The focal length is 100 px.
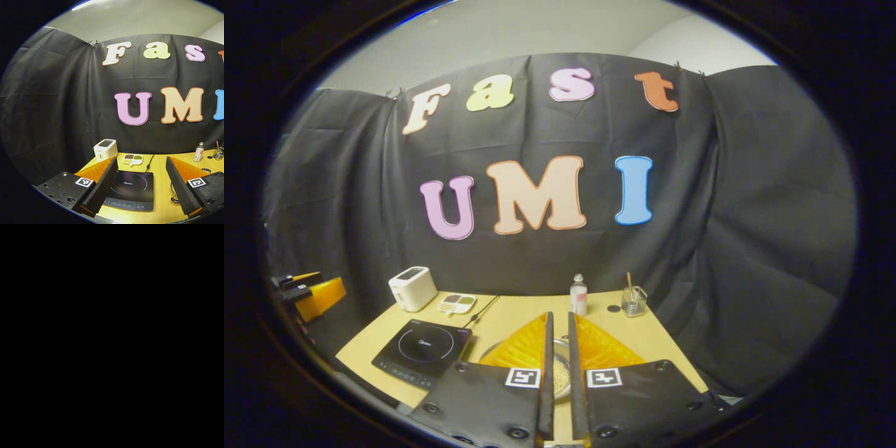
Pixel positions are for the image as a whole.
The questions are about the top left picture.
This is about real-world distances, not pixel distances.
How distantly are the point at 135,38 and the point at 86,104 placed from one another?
0.927 metres

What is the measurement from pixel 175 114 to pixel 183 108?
0.278ft

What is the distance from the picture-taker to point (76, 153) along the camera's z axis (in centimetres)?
82.9

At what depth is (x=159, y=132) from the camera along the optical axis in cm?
71.1

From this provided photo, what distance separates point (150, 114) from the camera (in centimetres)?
73.3

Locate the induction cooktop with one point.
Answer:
(130, 190)

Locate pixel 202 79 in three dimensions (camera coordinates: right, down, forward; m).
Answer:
(0.712, -0.322, 0.518)

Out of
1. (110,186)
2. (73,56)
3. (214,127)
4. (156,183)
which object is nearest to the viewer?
(110,186)

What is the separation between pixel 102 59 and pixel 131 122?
75.7cm

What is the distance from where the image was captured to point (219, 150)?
35.7 centimetres

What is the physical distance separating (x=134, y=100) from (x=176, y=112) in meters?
0.349

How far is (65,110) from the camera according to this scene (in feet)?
2.557

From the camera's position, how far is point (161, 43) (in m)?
0.641

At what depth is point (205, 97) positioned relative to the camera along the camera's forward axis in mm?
528

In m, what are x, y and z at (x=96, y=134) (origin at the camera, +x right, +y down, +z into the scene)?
(-0.168, 0.244, 0.961)

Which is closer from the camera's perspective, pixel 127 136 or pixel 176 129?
pixel 176 129

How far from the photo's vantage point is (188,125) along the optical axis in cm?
60.8
